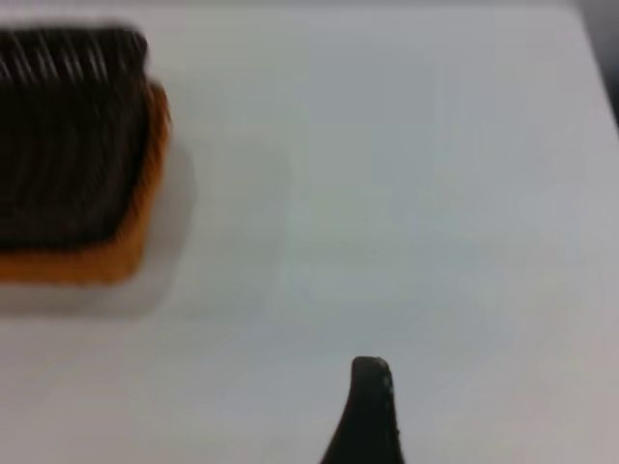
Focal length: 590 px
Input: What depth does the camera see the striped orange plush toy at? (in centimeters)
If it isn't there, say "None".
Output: None
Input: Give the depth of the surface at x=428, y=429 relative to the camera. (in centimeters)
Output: Approx. 46.5 cm.
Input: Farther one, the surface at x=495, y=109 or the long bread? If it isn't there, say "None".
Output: None
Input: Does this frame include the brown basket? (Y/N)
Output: Y.
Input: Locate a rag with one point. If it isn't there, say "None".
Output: None
